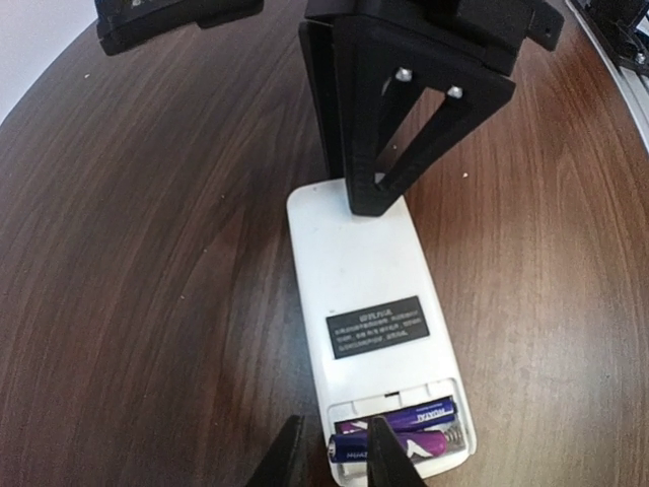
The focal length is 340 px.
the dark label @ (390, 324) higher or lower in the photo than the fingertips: higher
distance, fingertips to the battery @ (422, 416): 3.6 centimetres
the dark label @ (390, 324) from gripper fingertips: 4.6 centimetres
